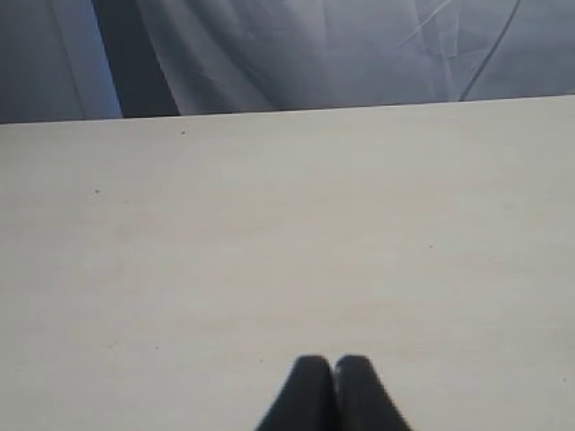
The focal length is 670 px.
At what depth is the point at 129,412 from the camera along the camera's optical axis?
13.96 inches

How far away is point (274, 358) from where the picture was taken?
37.6 cm

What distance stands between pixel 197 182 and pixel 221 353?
215mm

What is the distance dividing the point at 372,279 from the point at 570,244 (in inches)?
5.37

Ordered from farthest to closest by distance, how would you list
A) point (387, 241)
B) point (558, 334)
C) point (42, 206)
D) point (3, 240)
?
point (42, 206), point (3, 240), point (387, 241), point (558, 334)

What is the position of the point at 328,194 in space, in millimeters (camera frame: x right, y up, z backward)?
(33, 17, -528)

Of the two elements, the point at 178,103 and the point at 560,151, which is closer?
the point at 560,151

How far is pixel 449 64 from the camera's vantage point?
2.551ft

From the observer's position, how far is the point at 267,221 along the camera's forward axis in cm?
50.2

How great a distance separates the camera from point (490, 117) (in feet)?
2.048

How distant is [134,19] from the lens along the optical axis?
2.931 feet

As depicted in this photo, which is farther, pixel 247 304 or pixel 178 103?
pixel 178 103

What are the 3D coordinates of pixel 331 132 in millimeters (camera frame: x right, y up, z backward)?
(42, 79, -630)

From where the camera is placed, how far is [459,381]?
0.346 metres

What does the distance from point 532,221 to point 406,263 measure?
0.336 ft

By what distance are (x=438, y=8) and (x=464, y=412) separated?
0.538m

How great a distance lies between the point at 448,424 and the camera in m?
0.323

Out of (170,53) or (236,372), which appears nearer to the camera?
(236,372)

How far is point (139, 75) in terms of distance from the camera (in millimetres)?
956

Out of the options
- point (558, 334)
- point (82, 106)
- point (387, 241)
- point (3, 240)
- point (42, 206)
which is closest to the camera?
point (558, 334)

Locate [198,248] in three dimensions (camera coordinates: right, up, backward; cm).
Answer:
(-6.3, -2.4, -48.1)

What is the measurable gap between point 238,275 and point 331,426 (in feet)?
1.178

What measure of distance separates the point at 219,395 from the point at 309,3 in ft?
1.759
